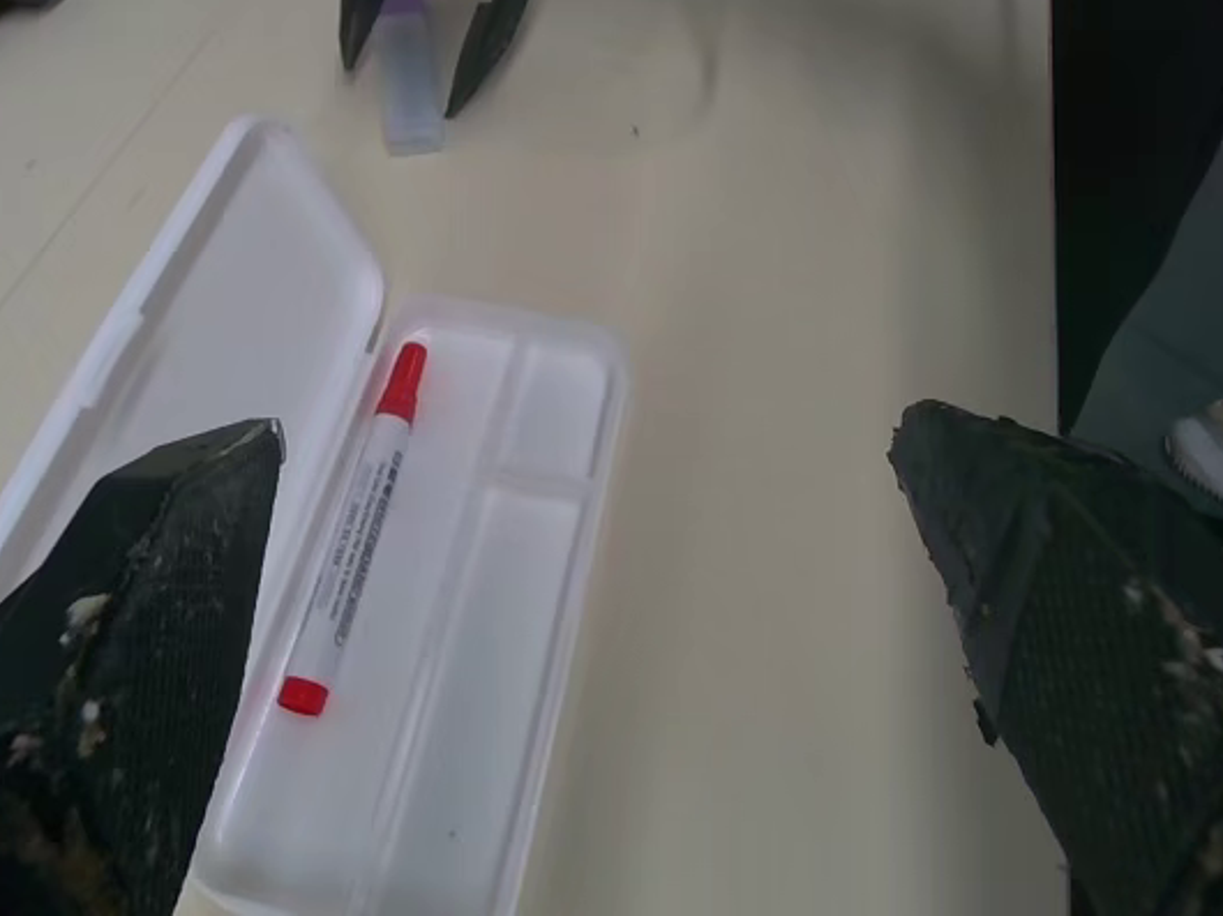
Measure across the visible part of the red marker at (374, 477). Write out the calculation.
True size ~ 12.5 cm
Endpoints: (297, 711), (419, 345)
Size in pixels = sqrt((419 - 297)**2 + (711 - 345)**2) = 386 px
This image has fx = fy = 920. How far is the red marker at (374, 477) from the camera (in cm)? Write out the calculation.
Depth = focal length * true size / size in pixels = 920 * 12.5 / 386 = 29.8 cm
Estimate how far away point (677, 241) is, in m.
0.35
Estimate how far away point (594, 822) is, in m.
0.24
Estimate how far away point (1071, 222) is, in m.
0.36
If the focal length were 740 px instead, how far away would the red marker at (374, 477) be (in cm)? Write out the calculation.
Depth = focal length * true size / size in pixels = 740 * 12.5 / 386 = 24.0 cm
